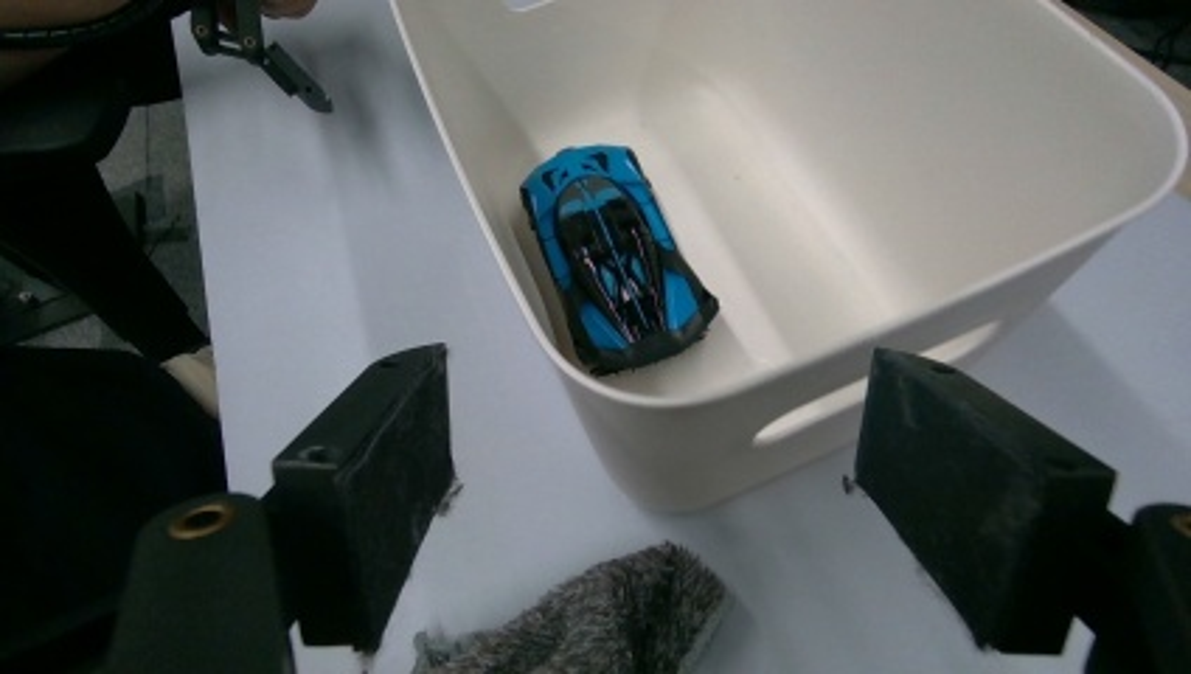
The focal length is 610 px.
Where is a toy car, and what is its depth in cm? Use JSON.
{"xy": [639, 301], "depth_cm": 28.3}
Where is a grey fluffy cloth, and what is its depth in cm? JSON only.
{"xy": [627, 619], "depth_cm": 21.7}
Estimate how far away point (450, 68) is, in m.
0.312
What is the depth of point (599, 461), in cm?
28.2
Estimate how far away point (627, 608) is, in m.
0.218
